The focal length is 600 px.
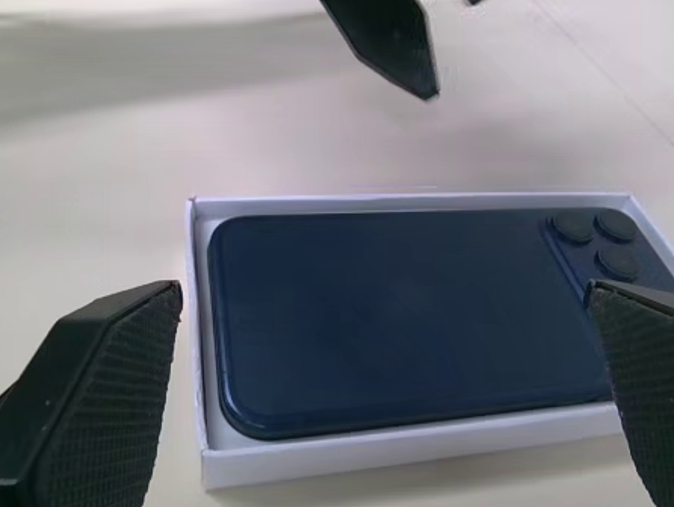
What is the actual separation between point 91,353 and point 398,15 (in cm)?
16.7

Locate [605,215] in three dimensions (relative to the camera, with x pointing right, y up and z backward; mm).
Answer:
(96, 14, -213)

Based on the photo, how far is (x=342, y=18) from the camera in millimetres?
202

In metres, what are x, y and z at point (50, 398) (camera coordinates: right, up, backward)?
(-0.031, -0.016, -0.063)

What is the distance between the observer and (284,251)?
18.6 cm

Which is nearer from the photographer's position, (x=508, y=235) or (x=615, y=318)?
(x=615, y=318)

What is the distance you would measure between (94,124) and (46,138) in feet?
0.063

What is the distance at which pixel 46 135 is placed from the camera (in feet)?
0.764

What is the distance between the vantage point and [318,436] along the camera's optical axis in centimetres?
15.2

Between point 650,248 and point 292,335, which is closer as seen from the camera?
point 292,335

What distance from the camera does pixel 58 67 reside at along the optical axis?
0.864 feet

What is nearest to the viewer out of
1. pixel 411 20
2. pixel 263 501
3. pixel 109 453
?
pixel 109 453

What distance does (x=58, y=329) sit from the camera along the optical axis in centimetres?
7.4

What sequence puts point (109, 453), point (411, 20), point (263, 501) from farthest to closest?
point (411, 20), point (263, 501), point (109, 453)

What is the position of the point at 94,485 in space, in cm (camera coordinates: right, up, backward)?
(-2.8, -2.6, -6.7)

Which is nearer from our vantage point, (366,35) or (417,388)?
(417,388)

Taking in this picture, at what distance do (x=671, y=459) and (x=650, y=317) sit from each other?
0.019 meters

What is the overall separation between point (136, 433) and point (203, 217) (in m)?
0.128

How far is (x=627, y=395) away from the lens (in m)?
0.087

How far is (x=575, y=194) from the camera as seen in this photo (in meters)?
0.231

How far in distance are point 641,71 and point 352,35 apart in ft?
0.690

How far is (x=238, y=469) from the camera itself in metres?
0.145
